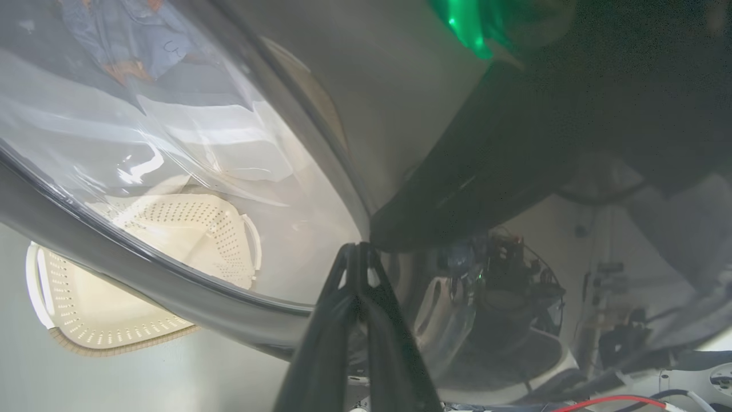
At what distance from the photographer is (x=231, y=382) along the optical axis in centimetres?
50.8

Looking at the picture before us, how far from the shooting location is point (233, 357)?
52.4cm

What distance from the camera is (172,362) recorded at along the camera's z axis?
46.4cm

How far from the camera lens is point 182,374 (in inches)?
18.36

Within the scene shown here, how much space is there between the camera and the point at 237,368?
0.52 meters

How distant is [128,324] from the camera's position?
430mm

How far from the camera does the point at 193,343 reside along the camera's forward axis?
492mm

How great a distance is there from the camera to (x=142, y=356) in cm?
44.1

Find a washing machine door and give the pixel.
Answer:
(171,274)

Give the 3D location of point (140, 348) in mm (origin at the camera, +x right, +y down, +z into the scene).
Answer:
(-349, 230, 418)
